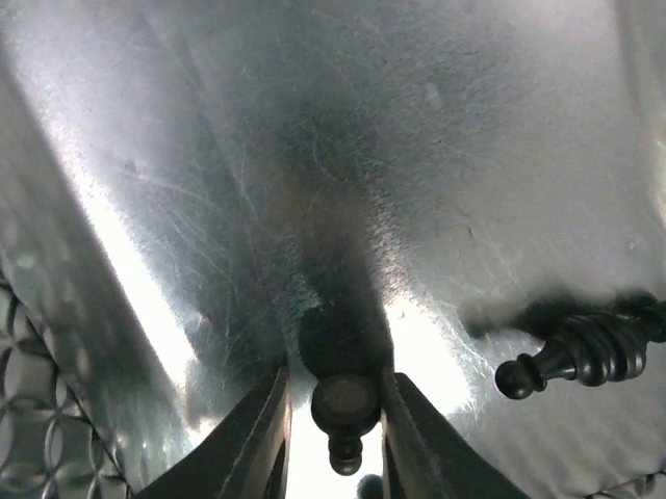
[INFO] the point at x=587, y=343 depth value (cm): 8.6
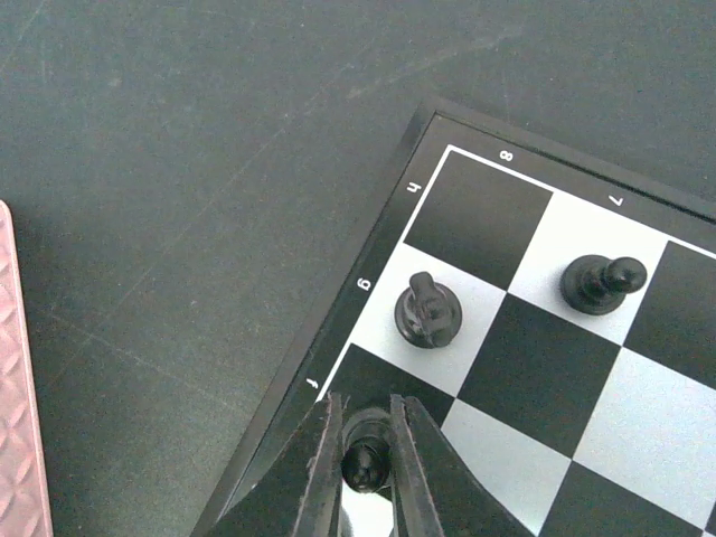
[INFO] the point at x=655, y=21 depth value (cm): 14.3
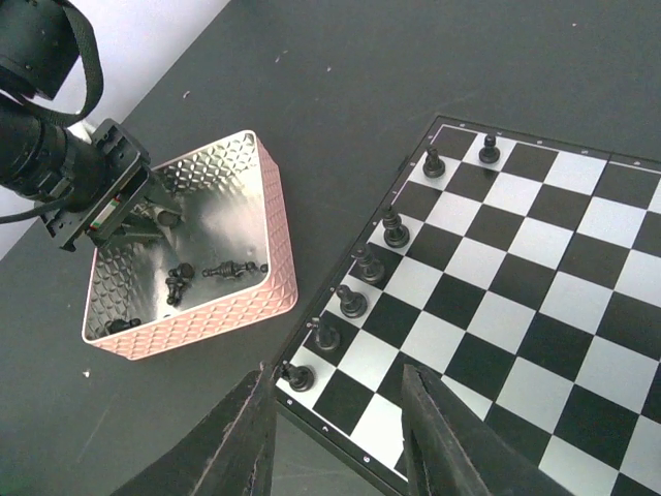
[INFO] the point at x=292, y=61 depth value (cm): 49.9
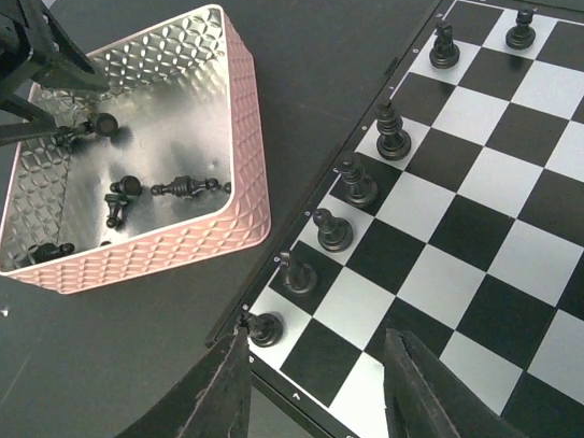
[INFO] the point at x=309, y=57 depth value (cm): 31.5
